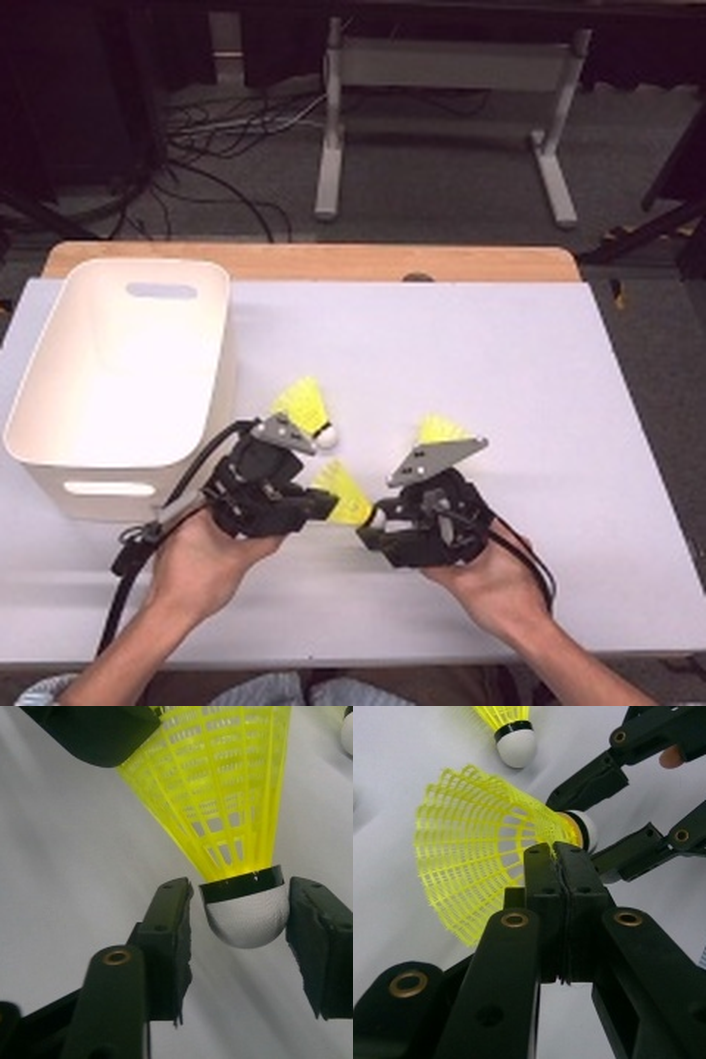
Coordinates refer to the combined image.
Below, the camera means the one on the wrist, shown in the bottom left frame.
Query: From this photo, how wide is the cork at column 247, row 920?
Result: 20 mm
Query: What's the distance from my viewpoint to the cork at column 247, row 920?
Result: 78 mm
